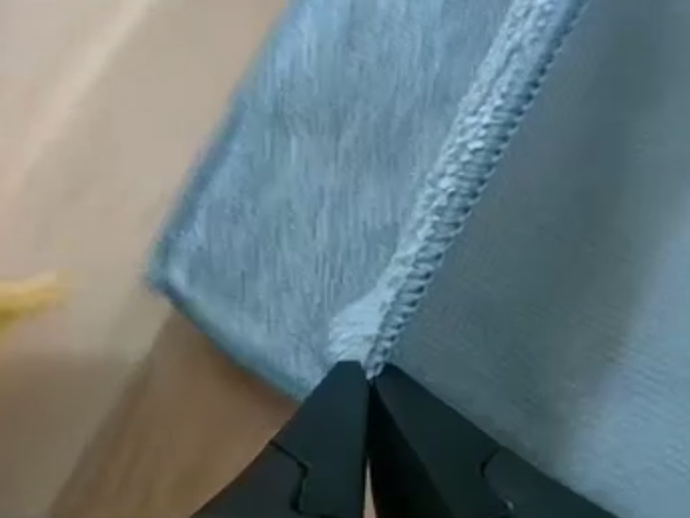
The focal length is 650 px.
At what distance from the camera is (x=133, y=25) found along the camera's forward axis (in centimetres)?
15.6

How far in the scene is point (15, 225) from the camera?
0.460ft

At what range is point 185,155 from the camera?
153mm

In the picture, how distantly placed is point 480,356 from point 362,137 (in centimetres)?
6.0

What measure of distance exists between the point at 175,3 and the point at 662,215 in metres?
0.137

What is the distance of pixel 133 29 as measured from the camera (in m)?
0.156

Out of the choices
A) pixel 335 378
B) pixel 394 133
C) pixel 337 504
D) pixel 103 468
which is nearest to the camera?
pixel 337 504

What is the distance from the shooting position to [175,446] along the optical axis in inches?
5.48

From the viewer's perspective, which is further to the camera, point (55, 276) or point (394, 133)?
point (394, 133)

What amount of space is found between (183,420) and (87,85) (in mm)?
81

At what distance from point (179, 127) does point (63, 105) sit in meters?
0.027

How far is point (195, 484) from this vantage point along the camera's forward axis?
0.455ft

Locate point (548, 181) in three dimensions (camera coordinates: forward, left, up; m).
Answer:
(0.168, -0.051, 0.019)

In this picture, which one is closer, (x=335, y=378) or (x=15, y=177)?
(x=335, y=378)

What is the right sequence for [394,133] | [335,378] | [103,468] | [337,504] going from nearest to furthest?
[337,504] → [335,378] → [103,468] → [394,133]

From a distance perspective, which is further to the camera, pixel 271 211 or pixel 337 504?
pixel 271 211

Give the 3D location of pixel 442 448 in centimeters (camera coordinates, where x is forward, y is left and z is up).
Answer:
(7.3, -1.1, -2.1)

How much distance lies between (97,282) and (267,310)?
0.038m

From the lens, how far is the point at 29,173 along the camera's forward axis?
14.3 centimetres

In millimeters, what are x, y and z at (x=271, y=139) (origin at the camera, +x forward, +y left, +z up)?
(156, 18, 28)

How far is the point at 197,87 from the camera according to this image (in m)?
0.157

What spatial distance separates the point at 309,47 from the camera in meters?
0.163

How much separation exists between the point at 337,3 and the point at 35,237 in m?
0.094
